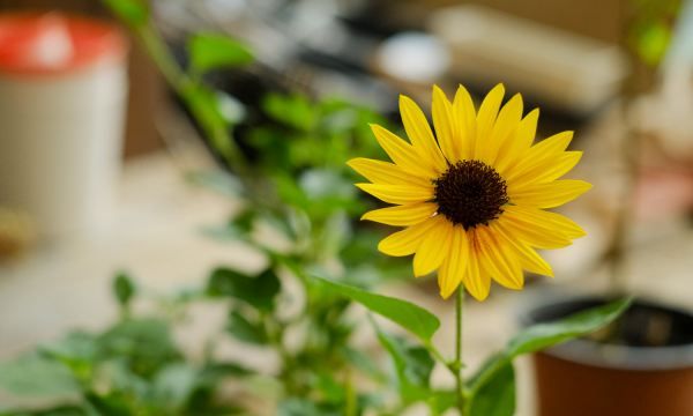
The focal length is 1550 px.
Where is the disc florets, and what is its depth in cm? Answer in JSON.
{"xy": [470, 193], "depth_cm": 51.0}
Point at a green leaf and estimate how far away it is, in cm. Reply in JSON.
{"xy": [545, 340], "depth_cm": 59.5}
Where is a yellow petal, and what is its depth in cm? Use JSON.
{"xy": [549, 193], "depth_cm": 51.2}
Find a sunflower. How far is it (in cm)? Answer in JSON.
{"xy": [474, 191], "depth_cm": 51.1}
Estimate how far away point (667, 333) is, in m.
0.811
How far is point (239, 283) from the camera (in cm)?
74.6
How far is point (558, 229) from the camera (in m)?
0.509
